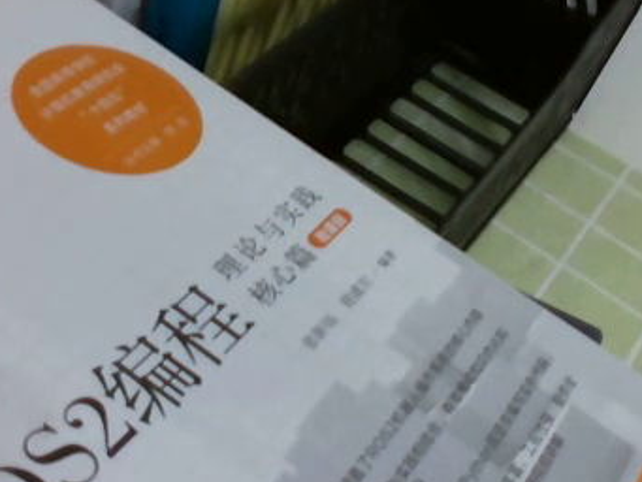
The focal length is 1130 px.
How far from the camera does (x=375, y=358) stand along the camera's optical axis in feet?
0.891

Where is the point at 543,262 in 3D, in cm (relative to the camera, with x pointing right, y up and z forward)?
(9.5, -0.9, 48.6)

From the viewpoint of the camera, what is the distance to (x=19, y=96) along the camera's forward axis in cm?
30.9

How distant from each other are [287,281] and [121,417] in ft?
0.191

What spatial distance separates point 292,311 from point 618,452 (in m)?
0.087

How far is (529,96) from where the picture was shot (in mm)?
560

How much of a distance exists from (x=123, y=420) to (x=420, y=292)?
3.38 inches

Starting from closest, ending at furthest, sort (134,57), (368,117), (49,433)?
(49,433), (134,57), (368,117)

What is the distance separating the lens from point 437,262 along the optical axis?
29.9 centimetres

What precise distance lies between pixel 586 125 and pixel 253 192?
296 millimetres

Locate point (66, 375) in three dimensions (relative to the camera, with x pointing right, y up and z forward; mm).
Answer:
(-56, -30, 250)

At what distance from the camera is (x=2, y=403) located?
24.2cm

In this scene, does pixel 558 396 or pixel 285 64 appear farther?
pixel 285 64

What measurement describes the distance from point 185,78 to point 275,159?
0.040 m

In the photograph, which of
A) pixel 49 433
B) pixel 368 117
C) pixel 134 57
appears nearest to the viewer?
pixel 49 433

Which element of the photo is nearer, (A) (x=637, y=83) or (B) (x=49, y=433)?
(B) (x=49, y=433)

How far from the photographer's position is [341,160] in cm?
49.7

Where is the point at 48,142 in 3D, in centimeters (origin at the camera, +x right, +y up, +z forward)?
(-7.1, 2.6, 30.0)

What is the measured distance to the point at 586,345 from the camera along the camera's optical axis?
296 millimetres

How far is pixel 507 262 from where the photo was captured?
0.478 meters

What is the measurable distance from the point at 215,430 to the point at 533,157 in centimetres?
28.4

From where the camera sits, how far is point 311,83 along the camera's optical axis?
44.4 cm
